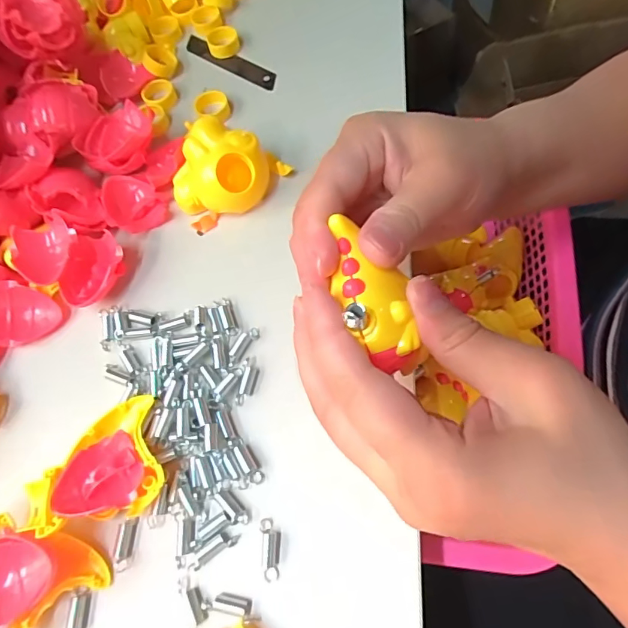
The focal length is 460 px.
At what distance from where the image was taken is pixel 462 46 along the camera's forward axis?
112.9 cm

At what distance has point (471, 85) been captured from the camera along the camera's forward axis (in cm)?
93.4

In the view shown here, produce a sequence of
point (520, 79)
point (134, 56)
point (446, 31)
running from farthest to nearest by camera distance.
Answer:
point (446, 31) → point (520, 79) → point (134, 56)

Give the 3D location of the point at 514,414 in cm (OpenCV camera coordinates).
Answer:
(6.7, 3.4, 15.6)

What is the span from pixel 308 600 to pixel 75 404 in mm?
172

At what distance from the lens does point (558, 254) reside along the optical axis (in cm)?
35.3

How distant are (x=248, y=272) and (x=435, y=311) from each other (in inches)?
6.16

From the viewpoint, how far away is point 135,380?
0.27 metres

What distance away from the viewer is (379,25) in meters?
0.55

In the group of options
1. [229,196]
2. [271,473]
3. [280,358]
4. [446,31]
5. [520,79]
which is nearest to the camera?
[271,473]

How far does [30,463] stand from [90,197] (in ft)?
0.57

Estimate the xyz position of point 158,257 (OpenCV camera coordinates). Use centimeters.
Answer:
(-10.4, -3.8, 31.1)

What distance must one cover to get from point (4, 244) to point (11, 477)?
5.80 inches

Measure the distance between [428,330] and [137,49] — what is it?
0.36m

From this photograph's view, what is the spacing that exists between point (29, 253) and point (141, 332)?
0.286ft

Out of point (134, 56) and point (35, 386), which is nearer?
point (35, 386)

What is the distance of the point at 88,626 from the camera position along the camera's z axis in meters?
0.23

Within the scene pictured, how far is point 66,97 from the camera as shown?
32.4 centimetres

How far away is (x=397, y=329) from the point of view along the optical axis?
17.4 centimetres

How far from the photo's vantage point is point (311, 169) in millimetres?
328

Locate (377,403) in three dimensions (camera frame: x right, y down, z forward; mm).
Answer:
(21, 29, 152)

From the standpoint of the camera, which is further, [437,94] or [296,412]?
[437,94]

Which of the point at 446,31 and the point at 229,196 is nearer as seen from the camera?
the point at 229,196
